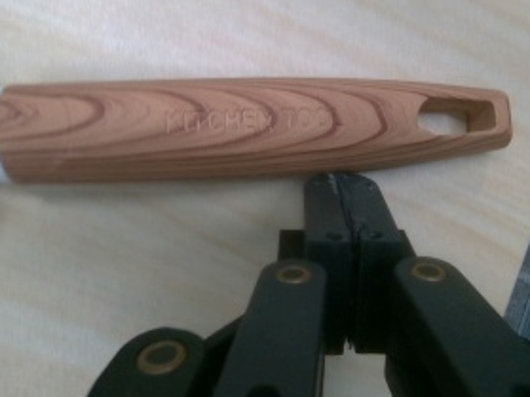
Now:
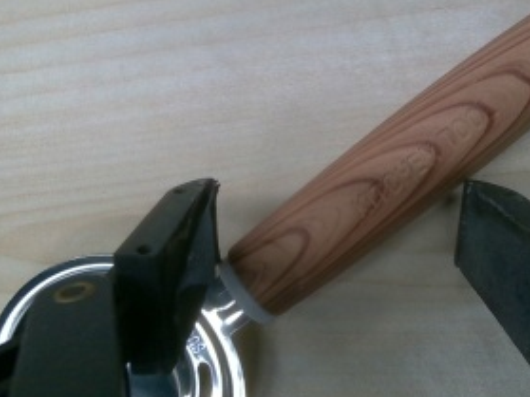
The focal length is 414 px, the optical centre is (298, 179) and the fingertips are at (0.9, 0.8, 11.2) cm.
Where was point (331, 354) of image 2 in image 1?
[72, 267]
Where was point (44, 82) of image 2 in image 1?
out of view
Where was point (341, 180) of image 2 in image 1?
[173, 90]
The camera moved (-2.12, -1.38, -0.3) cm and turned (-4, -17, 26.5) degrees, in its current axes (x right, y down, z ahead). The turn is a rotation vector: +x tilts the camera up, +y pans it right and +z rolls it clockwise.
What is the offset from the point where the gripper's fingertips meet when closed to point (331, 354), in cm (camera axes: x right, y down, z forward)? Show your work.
Match in image 1: (72, 267)
Lens distortion: small
Corrected for the turn = (72, 267) rotated by (4, 17, -26.5) degrees = (259, 287)
Shift in x = 259 - 331 = -72 px
Pixels from centre = 259 - 298 = -39 px
Depth = (focal length × move right - pixels from centre × move ahead) / shift = (414 × (-2.12) - (-39) × (-0.3)) / (-72) = (-877.68 - 11.7) / (-72) = -889.38 / (-72) = 12.4 cm
Right of the camera = (x - centre x) × depth / focal length = (331 - 298) × 12.4 / 414 = 1.0 cm
Down from the camera = (y - centre y) × depth / focal length = (354 - 179) × 12.4 / 414 = 5.2 cm
Offset = (right, down, depth) - fingertips = (1.0, 5.2, 12.4) - (0.9, 0.8, 11.2) = (0.1, 4.4, 1.2) cm
Between the fingers? no
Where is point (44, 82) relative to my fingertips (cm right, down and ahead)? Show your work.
Match in image 1: out of view, so can't triangulate
Depth by eye ≈ 12.6 cm
Right of the camera = (x - centre x) × depth / focal length = (44 - 298) × 12.6 / 414 = -7.7 cm
Down from the camera = (y - centre y) × depth / focal length = (82 - 179) × 12.6 / 414 = -3.0 cm
Offset = (right, down, depth) - fingertips = (-7.7, -3.0, 12.6) - (0.9, 0.8, 11.2) = (-8.6, -3.8, 1.4) cm
Between the fingers? no
